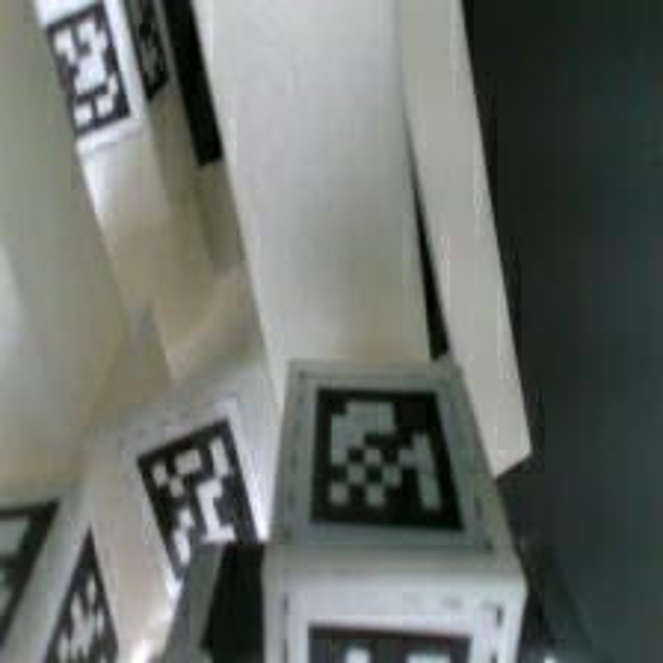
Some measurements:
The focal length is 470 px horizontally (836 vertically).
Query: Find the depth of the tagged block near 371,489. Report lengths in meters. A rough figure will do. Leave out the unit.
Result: 0.07
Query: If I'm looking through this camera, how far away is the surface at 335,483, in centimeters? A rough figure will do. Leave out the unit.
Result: 7
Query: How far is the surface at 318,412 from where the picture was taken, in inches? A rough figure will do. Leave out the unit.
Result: 3
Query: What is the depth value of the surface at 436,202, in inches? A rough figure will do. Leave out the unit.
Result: 6
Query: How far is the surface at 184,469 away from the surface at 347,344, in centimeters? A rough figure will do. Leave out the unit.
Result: 4
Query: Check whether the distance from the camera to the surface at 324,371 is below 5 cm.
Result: no
